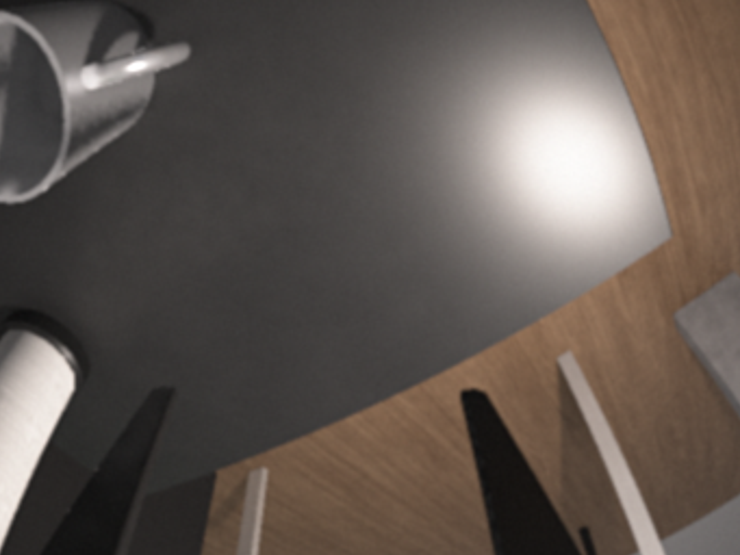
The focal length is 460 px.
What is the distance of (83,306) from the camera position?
30.3 cm

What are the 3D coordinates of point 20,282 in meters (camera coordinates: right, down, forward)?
(-0.272, 0.008, 0.289)

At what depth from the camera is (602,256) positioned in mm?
301

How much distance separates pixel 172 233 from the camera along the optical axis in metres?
0.274

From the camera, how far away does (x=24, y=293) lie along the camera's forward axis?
0.295 metres

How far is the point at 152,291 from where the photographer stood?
298 millimetres

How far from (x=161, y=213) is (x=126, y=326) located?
106mm

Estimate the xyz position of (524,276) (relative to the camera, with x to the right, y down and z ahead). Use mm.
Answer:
(106, 0, 306)

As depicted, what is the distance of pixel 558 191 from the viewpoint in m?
0.272

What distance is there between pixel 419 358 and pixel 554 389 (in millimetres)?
1536

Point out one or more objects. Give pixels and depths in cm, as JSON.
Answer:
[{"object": "mug", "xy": [20, 96], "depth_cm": 19.5}]

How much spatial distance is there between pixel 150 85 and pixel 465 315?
25.1cm

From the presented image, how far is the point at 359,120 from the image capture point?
9.54 inches

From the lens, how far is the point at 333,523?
218.3 centimetres

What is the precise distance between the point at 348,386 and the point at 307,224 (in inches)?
5.68
